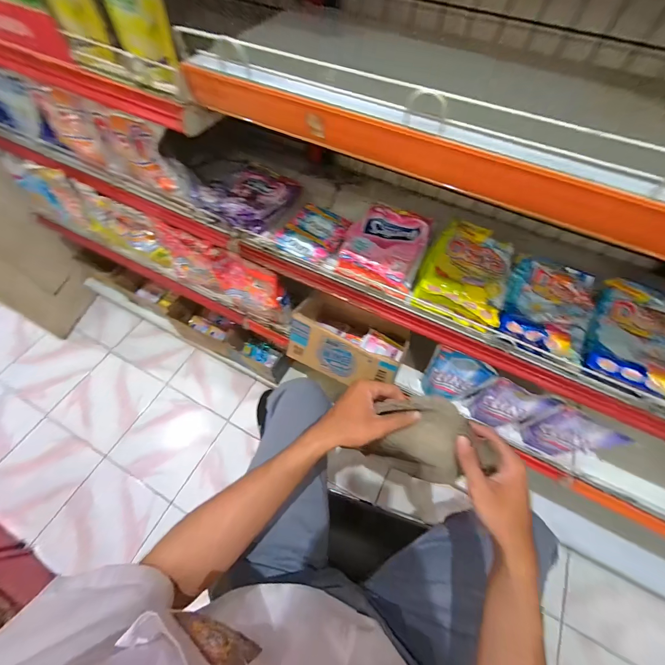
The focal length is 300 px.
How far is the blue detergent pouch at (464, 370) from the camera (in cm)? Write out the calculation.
Opposite edges: (432, 356), (496, 377)
Real size ~ 15.0 cm
Size in pixels = sqrt((496 - 432)**2 + (377 - 356)**2) = 67 px
Distance = focal length * real size / size in pixels = 300 * 15.0 / 67 = 67.2 cm
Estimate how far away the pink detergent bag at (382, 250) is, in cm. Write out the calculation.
Opposite edges: (399, 209), (370, 285)
Real size ~ 16.3 cm
Size in pixels = sqrt((399 - 370)**2 + (285 - 209)**2) = 81 px
Distance = focal length * real size / size in pixels = 300 * 16.3 / 81 = 60.4 cm
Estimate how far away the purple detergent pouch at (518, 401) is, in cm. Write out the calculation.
Opposite edges: (467, 407), (560, 400)
Real size ~ 19.3 cm
Size in pixels = sqrt((560 - 467)**2 + (407 - 400)**2) = 93 px
Distance = focal length * real size / size in pixels = 300 * 19.3 / 93 = 62.3 cm
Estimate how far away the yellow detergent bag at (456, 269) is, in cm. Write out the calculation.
Opposite edges: (484, 228), (450, 318)
Real size ~ 18.5 cm
Size in pixels = sqrt((484 - 450)**2 + (318 - 228)**2) = 96 px
Distance = focal length * real size / size in pixels = 300 * 18.5 / 96 = 57.8 cm
